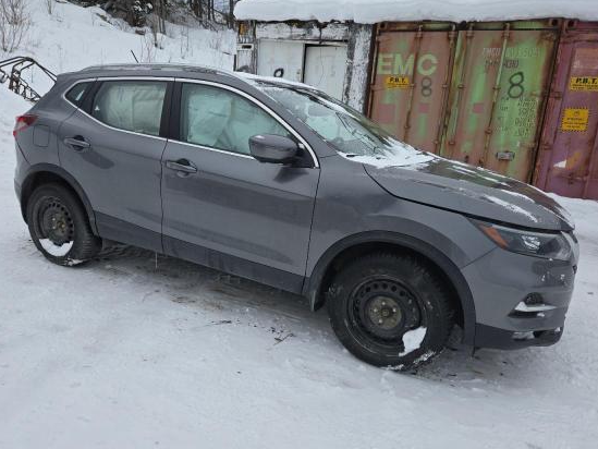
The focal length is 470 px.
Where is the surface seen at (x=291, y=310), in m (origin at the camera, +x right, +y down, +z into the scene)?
(-0.06, 0.65, 3.60)

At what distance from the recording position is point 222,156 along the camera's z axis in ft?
10.5

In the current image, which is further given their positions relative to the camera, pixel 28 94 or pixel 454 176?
pixel 28 94

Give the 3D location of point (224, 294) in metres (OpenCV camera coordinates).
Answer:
(-0.59, 0.56, 3.73)

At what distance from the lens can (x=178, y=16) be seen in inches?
1261

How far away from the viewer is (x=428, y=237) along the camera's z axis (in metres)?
2.64

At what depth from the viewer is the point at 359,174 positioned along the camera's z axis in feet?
9.38

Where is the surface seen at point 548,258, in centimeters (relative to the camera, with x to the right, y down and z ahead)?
(135, 19, 257)

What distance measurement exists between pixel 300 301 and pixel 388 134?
5.05ft

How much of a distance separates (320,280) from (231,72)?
162 centimetres

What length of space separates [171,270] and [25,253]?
1347 millimetres

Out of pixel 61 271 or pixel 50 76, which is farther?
pixel 50 76

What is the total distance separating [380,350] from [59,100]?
3244mm

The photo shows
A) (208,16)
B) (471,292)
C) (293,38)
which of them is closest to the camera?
(471,292)

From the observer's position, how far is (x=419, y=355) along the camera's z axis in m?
2.80

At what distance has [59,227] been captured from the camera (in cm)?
396

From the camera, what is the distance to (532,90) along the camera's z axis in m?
7.04

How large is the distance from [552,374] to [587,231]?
12.8 ft

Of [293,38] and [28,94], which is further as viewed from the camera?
[28,94]

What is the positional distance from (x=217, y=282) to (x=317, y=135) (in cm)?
160

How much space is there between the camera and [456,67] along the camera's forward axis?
7.38 meters

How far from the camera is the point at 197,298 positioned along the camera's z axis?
3636mm

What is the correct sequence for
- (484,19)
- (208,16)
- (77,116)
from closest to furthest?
(77,116)
(484,19)
(208,16)
